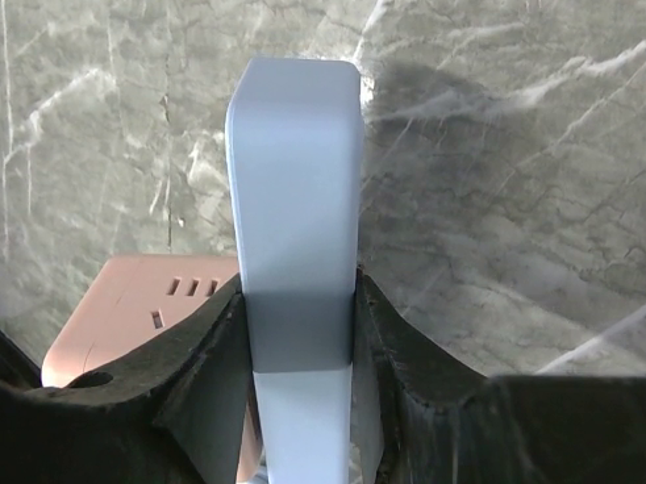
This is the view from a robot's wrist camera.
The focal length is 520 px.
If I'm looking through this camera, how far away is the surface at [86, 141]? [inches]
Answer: 10.3 in
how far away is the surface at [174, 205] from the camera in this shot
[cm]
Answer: 23.8 cm
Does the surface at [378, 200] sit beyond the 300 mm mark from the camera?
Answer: no
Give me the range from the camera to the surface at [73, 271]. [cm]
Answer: 33.6 cm
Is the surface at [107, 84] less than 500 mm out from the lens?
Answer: yes
